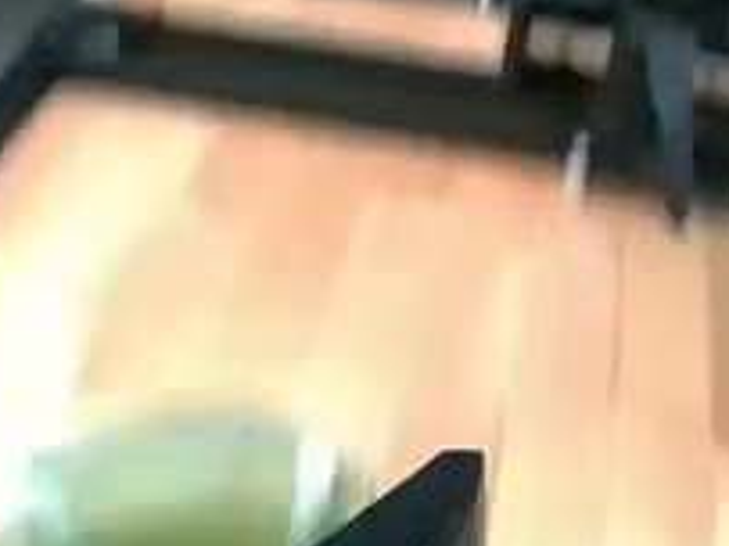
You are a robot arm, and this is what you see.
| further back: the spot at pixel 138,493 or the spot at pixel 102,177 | the spot at pixel 102,177 |
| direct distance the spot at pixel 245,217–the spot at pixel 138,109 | 12.3 centimetres |
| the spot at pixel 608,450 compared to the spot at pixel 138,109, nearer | the spot at pixel 608,450 |
